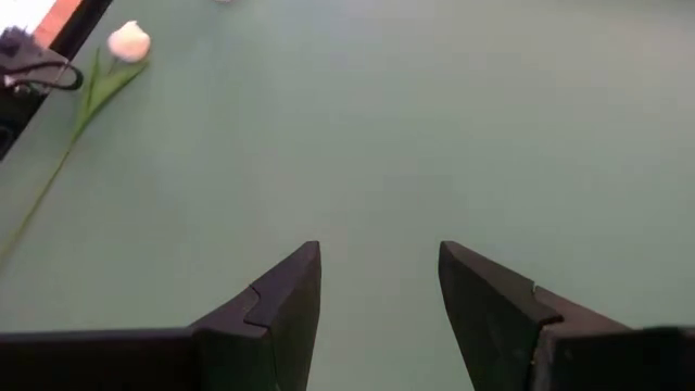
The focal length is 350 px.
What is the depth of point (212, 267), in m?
0.314
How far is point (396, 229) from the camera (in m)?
0.271
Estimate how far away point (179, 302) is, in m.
0.314
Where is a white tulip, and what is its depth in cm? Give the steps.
Position in the image: (128, 39)
Opposite edges: (115, 56), (143, 32)
Apparent span = √((143 − 115)² + (56 − 32)²) = 37 px
True span ≈ 4.3 cm
Distance = focal length × true span ÷ apparent span = 350 × 4.3 ÷ 37 = 40.7 cm
